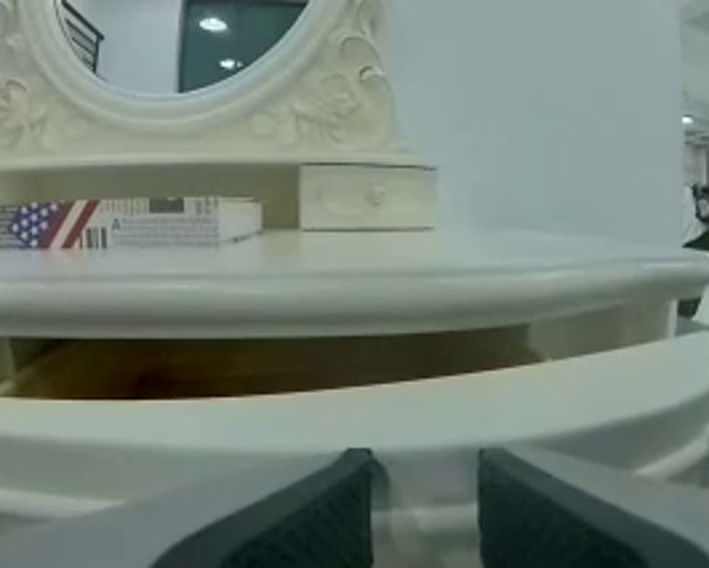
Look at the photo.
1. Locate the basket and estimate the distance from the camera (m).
No basket in view, so I can't say.
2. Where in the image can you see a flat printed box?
[105, 222]
